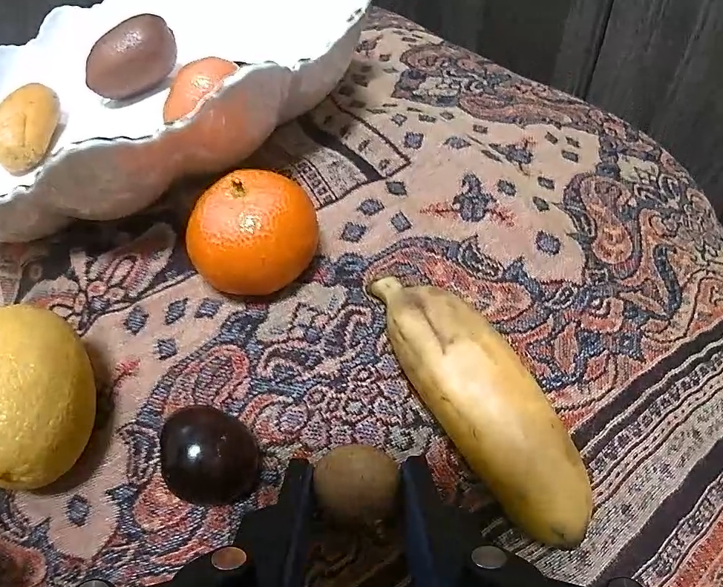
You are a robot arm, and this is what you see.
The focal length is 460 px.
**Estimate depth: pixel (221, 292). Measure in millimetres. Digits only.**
167

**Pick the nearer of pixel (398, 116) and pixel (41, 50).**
pixel (398, 116)

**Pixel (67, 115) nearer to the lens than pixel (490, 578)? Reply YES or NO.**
NO

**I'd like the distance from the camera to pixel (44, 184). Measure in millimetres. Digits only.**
125

